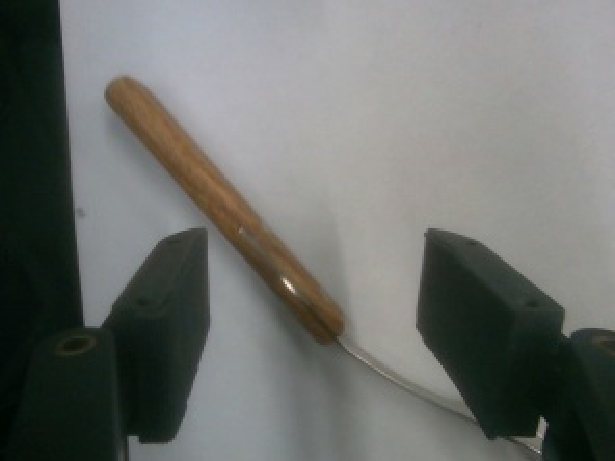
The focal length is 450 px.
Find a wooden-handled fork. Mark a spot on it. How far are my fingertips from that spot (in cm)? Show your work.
Where the fingertips would meet: at (309, 257), depth ≈ 11.2 cm
Wooden-handled fork: at (223, 204), depth ≈ 13.5 cm
Forward = object depth − fingertip depth = 13.5 − 11.2 = 2.3 cm
Right of the fingertips ≈ -2.4 cm
Down from the fingertips ≈ -1.4 cm
Straight-line distance = √(forward² + right² + down²) = √(2.3² + (-2.4)² + (-1.4)²) = 3.6 cm
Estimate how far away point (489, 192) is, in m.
0.151
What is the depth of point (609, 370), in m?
0.061
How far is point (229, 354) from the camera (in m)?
0.137
